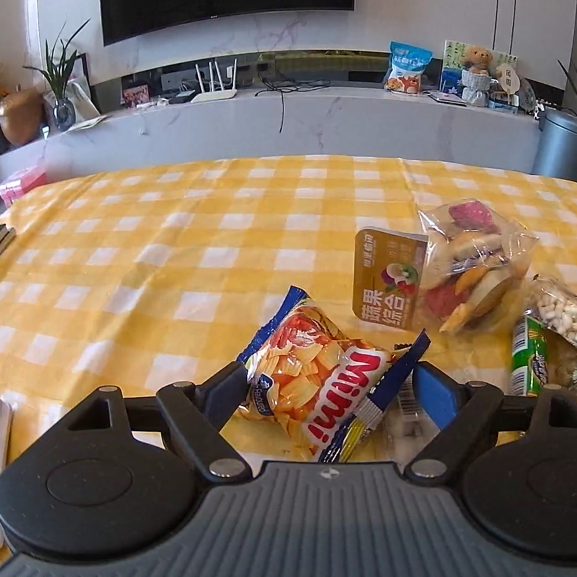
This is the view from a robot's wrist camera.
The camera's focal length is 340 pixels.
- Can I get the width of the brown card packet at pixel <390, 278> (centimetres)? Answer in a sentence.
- The brown card packet at pixel <390, 278> has a width of 3.8 cm.
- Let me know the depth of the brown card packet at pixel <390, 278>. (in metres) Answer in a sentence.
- Seen from the camera, the brown card packet at pixel <390, 278> lies at a depth of 0.193 m.
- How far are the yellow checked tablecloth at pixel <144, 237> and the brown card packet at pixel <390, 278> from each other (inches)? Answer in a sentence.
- The real-world distance between the yellow checked tablecloth at pixel <144, 237> and the brown card packet at pixel <390, 278> is approximately 9.4 in.
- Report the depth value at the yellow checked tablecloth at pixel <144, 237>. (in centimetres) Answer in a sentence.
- The yellow checked tablecloth at pixel <144, 237> sits 29.3 cm from the camera.
